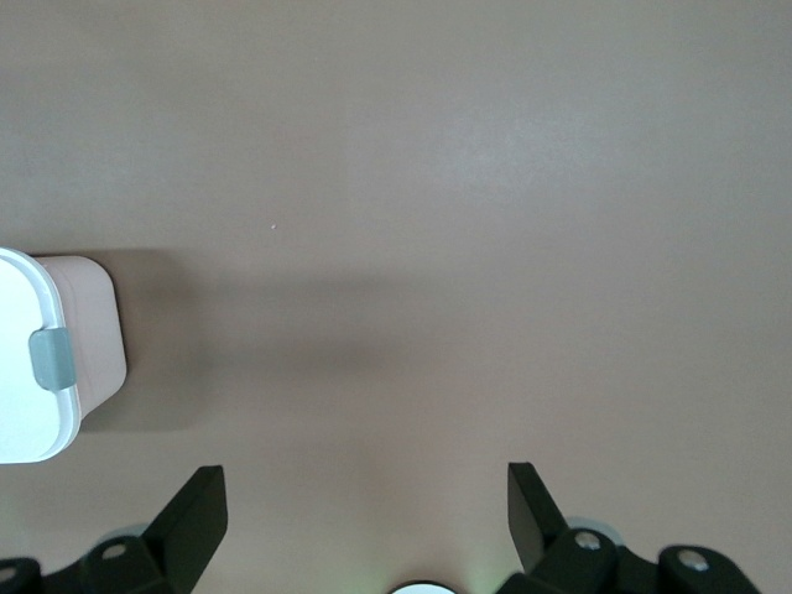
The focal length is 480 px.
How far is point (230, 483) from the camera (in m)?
0.69
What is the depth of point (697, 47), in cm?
54.4
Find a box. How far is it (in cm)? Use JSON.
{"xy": [56, 358], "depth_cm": 49.9}
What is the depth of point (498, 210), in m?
0.59
